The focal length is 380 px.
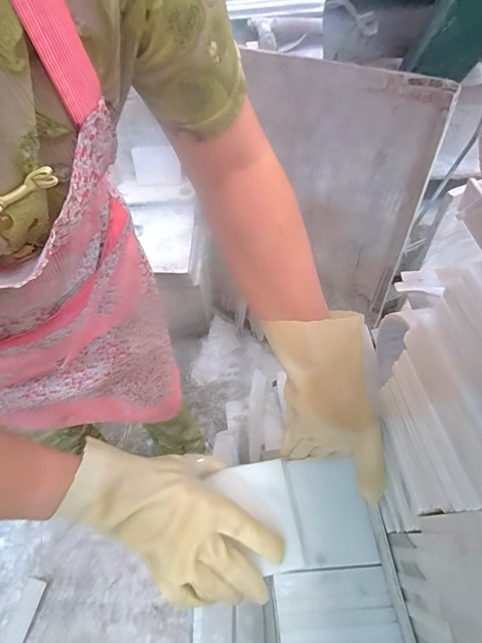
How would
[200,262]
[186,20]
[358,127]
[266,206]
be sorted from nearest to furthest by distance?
[186,20], [266,206], [358,127], [200,262]

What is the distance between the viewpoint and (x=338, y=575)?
1.128 ft

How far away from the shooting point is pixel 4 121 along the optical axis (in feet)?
0.59

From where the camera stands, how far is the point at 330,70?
0.67m

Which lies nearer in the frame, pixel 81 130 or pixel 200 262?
pixel 81 130

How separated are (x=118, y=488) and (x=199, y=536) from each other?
0.08 meters

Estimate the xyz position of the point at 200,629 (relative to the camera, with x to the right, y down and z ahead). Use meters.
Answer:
(-0.051, 0.391, 0.484)

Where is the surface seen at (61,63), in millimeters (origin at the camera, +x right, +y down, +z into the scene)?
(-87, -124, 184)

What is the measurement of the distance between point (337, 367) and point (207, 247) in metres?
0.91

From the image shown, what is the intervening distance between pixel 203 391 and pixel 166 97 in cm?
92.7

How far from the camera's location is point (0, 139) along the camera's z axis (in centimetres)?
18.4

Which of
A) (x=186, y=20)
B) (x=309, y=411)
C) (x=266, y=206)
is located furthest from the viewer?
(x=309, y=411)

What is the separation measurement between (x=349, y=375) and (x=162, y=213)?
0.84 m

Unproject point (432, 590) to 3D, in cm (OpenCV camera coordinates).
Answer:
(13.2, 18.6, 26.3)

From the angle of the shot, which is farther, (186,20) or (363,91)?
(363,91)

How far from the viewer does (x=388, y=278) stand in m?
0.77

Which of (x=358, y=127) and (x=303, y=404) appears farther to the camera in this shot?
(x=358, y=127)

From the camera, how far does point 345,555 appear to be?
0.36 m

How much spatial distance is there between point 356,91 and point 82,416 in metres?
0.73

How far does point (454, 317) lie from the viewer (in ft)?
0.67

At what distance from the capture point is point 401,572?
0.32m

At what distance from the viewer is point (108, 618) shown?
1.910 ft

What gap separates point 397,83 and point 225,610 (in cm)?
79.5
